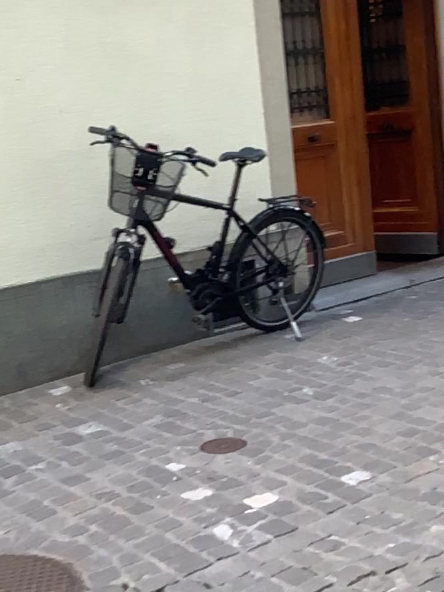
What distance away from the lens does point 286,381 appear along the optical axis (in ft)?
16.1

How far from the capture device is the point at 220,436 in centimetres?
428

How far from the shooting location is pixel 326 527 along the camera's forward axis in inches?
131

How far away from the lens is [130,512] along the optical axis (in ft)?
12.0
